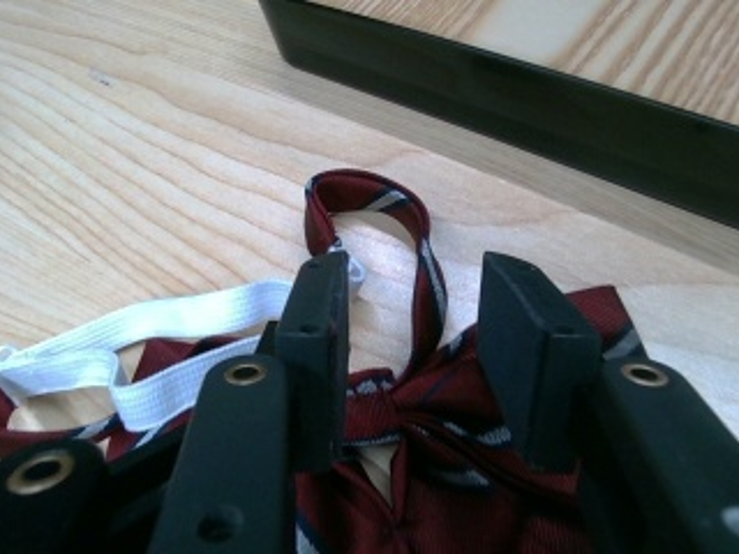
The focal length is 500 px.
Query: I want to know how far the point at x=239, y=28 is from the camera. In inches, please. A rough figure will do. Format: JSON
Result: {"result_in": 8}
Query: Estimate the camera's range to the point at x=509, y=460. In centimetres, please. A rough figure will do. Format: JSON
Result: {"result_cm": 10}
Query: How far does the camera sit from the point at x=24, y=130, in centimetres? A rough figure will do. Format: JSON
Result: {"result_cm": 20}
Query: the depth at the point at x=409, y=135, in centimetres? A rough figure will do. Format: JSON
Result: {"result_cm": 17}
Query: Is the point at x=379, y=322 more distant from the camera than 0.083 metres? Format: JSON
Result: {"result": true}
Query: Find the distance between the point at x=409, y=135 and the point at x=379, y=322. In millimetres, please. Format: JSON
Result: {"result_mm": 67}
